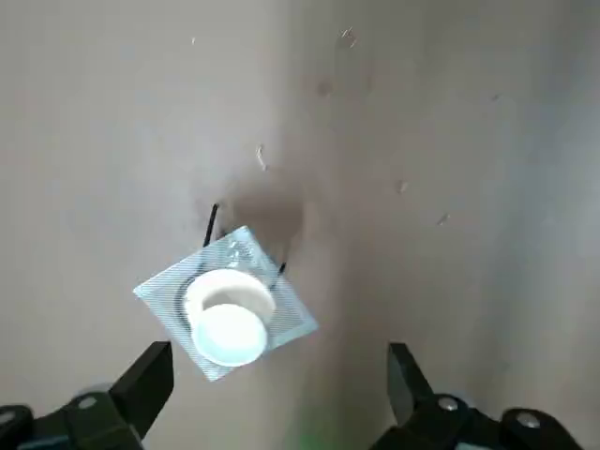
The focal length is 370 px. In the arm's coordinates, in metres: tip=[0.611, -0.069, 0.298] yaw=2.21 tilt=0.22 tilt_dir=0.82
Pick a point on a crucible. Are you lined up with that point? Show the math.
Crucible: pixel (226, 319)
Spot straight below the gripper: (288, 188)
Error right in the picture ≈ -0.057 m
Error up in the picture ≈ -0.085 m
Picture right, in the arm's axes = (cos(yaw), sin(yaw)) = (cos(2.21), sin(2.21)) = (-0.597, 0.803)
Picture up, in the arm's axes = (-sin(yaw), cos(yaw)) = (-0.803, -0.597)
Move = error right × picture right + error up × picture up = -0.057 × (-0.597, 0.803) + (-0.085) × (-0.803, -0.597) = (0.102, 0.005) m
Target = tip + move = (0.611, -0.069) + (0.102, 0.005) = (0.713, -0.064) m
Length of the move = √(0.102² + 0.005²) = 0.102 m
Lined up (within 0.02 m)? 0.102 ≥ 0.02, so no
